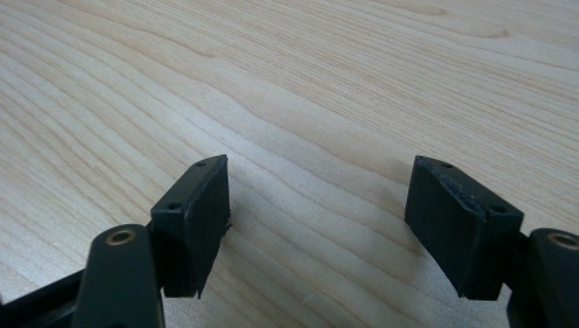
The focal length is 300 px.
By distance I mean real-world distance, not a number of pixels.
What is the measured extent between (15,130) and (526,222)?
0.678 feet

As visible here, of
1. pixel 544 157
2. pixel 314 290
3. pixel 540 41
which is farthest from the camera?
pixel 540 41

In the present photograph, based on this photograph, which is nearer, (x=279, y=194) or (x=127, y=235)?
(x=127, y=235)

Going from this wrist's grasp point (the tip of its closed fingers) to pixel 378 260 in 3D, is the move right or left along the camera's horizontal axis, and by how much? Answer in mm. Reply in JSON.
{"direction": "right", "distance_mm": 22}

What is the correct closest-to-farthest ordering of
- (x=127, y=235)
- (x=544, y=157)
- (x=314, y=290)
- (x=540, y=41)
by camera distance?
(x=127, y=235) < (x=314, y=290) < (x=544, y=157) < (x=540, y=41)

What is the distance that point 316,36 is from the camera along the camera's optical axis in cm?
15.5

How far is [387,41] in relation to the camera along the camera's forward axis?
0.500ft

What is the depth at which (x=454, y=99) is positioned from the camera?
0.440 feet

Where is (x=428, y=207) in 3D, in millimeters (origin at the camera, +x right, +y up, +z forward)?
(39, -12, 81)

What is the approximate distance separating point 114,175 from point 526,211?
0.515 feet

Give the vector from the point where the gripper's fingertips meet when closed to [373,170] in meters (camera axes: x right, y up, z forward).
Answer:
(0.024, 0.006, 0.004)

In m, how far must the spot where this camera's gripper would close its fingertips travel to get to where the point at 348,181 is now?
0.015

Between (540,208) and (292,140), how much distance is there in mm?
96

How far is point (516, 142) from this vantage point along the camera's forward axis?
0.403 ft

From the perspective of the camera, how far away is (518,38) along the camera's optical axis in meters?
0.153

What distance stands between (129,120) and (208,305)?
8.5 centimetres

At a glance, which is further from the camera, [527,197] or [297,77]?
[297,77]

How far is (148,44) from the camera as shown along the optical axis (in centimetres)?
15.3

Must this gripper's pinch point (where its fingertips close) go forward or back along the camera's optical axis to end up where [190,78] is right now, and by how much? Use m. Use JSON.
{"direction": "forward", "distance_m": 0.028}

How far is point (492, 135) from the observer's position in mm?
124

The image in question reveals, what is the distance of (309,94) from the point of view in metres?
0.135

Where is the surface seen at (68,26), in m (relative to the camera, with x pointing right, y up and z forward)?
(-0.119, 0.075, 0.160)

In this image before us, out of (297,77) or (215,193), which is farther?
(297,77)

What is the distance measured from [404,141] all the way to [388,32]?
69 mm

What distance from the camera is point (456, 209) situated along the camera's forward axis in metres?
0.069

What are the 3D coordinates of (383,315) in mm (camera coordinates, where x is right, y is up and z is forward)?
(30, -47, 92)
